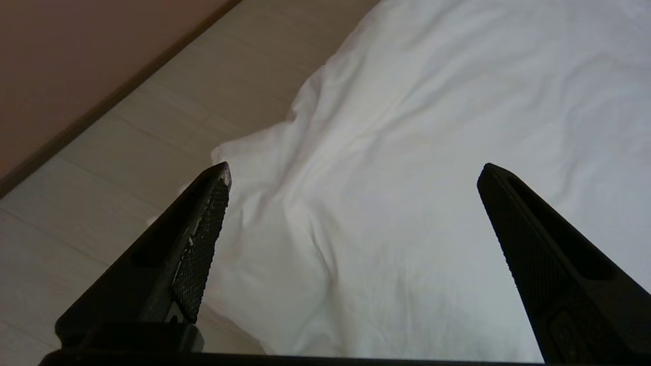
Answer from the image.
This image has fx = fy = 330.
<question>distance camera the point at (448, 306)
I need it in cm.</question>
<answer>44.8 centimeters</answer>
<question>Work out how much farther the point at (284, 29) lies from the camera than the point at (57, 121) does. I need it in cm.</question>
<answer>53.0 centimeters</answer>
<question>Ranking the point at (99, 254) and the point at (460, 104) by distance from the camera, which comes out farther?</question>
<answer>The point at (99, 254)</answer>
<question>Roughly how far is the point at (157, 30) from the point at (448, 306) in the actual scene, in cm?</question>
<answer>118.6 centimeters</answer>
